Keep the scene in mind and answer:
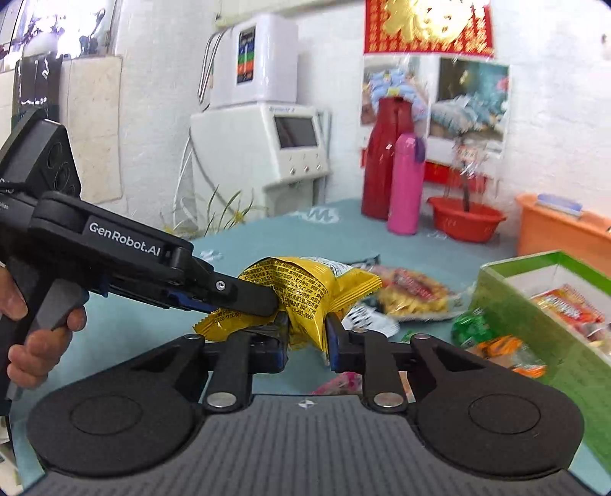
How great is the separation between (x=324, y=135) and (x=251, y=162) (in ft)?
0.82

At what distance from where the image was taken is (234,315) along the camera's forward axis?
13.3 centimetres

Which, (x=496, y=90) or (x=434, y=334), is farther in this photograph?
(x=496, y=90)

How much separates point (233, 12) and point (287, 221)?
1022 millimetres

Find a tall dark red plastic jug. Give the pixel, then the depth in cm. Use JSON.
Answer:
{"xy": [384, 160], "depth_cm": 60.6}

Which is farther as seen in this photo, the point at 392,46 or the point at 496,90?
the point at 392,46

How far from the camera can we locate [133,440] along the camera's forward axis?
0.122ft

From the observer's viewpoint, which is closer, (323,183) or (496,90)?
(496,90)

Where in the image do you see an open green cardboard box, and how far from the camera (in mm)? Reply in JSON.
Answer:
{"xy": [508, 290], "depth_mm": 215}

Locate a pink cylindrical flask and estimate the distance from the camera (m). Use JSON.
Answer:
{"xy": [407, 183], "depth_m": 0.512}

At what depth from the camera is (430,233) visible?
558 millimetres

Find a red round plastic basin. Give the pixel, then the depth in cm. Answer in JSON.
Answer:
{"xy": [468, 223], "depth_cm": 49.4}

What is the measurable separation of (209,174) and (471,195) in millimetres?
780

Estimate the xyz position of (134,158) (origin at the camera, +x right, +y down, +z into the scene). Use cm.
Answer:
(-62.1, -32.3, 84.2)

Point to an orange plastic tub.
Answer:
(561, 233)

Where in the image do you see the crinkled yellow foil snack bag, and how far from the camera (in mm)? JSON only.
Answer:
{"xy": [306, 294], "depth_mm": 128}

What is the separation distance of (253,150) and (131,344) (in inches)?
23.95

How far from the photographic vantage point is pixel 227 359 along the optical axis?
0.07m

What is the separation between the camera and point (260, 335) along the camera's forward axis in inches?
3.69

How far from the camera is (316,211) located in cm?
69.2

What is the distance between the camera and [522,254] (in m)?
0.40

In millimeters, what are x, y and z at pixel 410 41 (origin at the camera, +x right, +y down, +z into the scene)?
(268, -544, 563)

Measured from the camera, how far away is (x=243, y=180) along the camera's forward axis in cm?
77.7
